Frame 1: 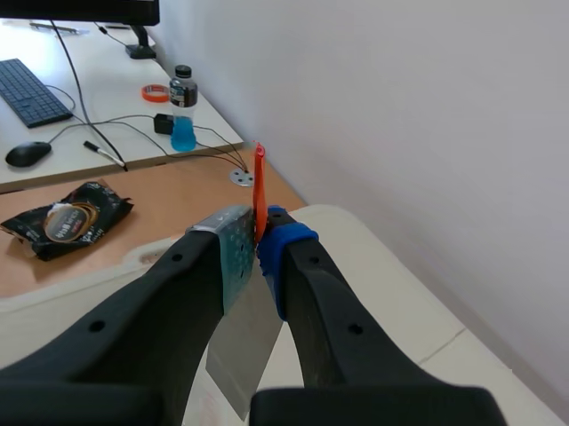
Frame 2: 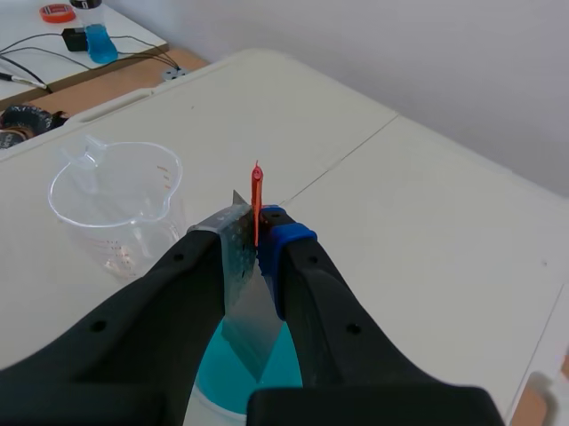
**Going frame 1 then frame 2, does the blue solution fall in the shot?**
no

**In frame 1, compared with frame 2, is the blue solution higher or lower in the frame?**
lower

